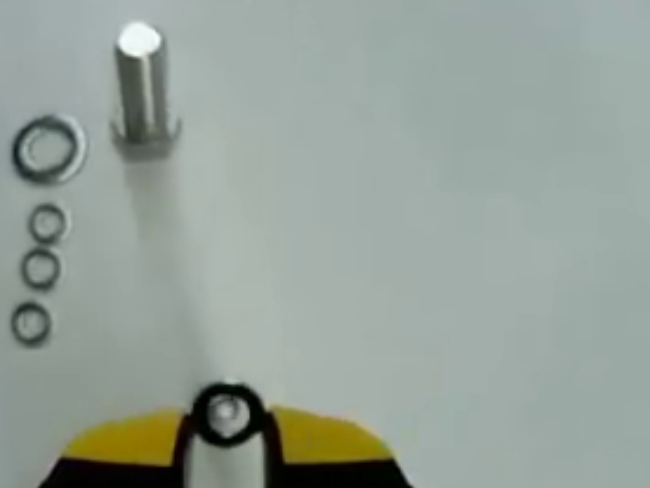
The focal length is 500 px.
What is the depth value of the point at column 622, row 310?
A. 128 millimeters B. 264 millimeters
B. 264 millimeters
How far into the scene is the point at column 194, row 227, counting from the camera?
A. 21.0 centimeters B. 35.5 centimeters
A. 21.0 centimeters
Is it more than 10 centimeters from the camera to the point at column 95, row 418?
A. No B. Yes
B. Yes
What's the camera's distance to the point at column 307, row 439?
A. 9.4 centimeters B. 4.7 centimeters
A. 9.4 centimeters
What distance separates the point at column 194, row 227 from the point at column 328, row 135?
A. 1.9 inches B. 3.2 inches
B. 3.2 inches
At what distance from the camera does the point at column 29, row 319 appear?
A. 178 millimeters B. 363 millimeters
A. 178 millimeters
